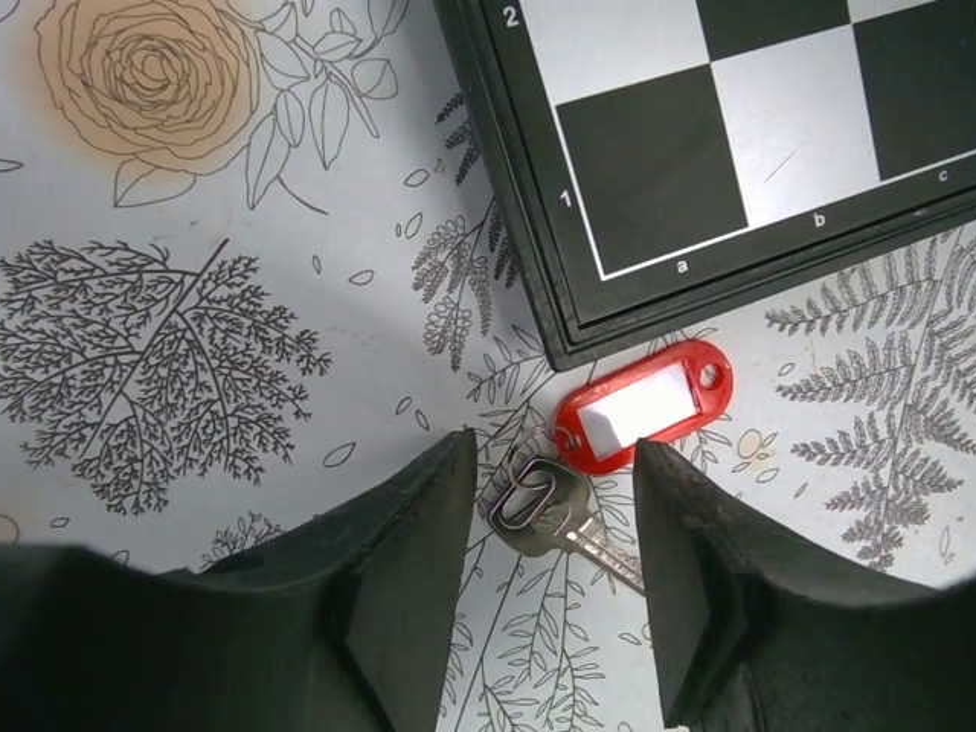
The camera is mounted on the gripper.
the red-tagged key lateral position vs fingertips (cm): 2.8 right
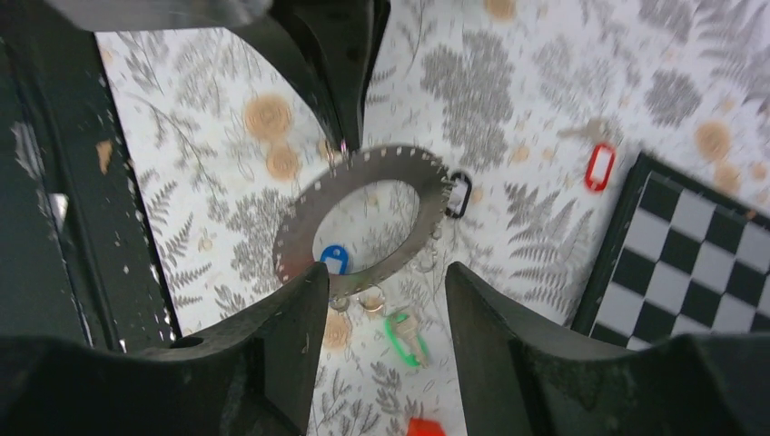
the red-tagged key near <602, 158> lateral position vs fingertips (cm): 20.2 right
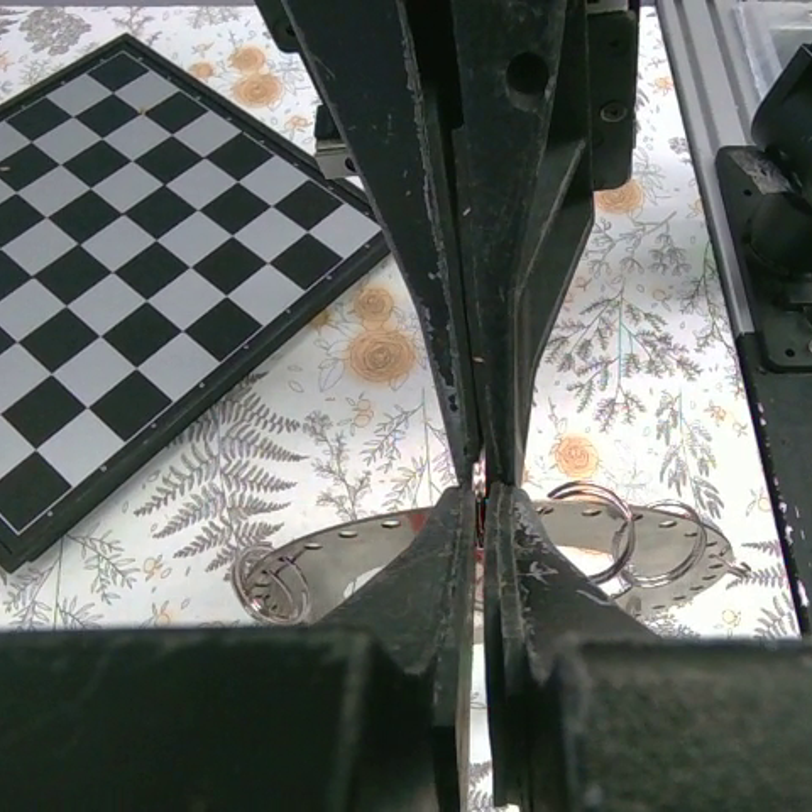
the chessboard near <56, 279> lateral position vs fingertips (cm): 28.7 left
